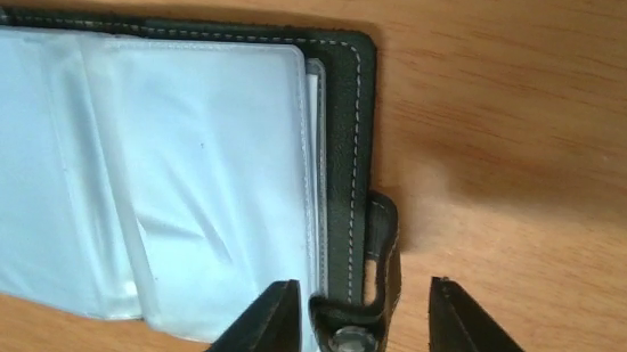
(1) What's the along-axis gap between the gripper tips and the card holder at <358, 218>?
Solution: 1.0 inches.
